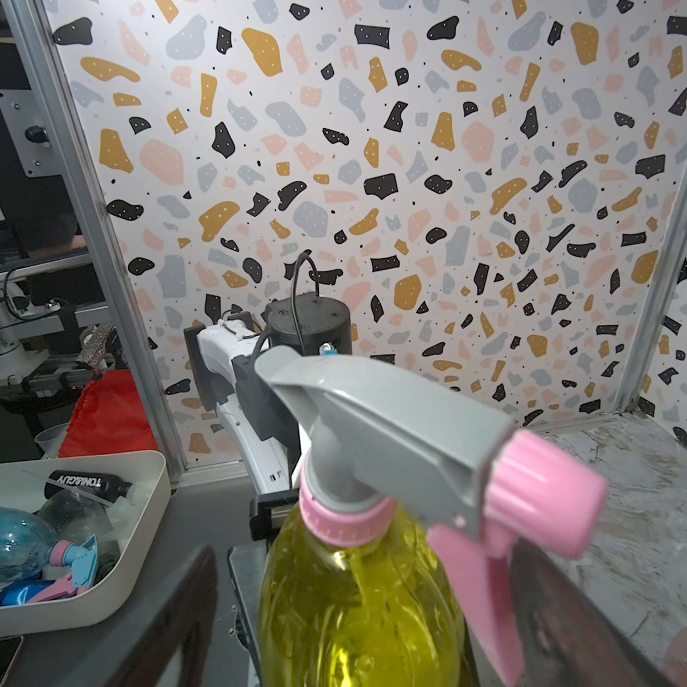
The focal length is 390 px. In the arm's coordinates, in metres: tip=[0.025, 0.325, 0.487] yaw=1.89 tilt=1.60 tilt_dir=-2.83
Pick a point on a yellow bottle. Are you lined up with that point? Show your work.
Yellow bottle: pixel (362, 619)
Spot straight below the gripper: (373, 684)
Offset right in the picture: about -0.003 m
Offset up in the picture: about 0.011 m
Picture right, in the arm's axes = (cos(yaw), sin(yaw)) = (cos(1.89), sin(1.89)) = (-0.314, 0.949)
Picture up, in the arm's axes = (-sin(yaw), cos(yaw)) = (-0.949, -0.314)
Move = offset right * picture right + offset up * picture up = -0.003 * (-0.314, 0.949) + 0.011 * (-0.949, -0.314) = (-0.009, -0.006) m
Target = tip + move = (0.025, 0.325) + (-0.009, -0.006) = (0.016, 0.319) m
Distance to move = sqrt((-0.009)^2 + (-0.006)^2) = 0.011 m
Lined up (within 0.02 m)? 0.011 < 0.02, so yes
